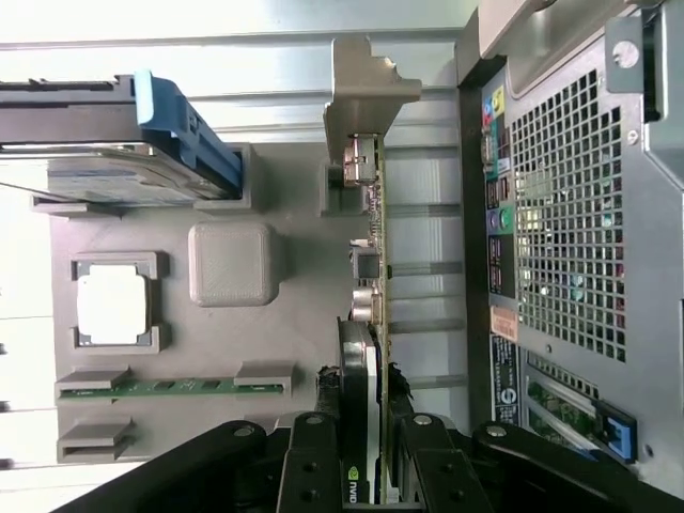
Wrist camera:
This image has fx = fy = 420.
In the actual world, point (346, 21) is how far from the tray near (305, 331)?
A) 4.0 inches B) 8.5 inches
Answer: B)
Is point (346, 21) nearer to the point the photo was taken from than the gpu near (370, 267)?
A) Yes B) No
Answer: B)
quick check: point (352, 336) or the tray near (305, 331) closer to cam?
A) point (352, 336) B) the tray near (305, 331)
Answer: A)
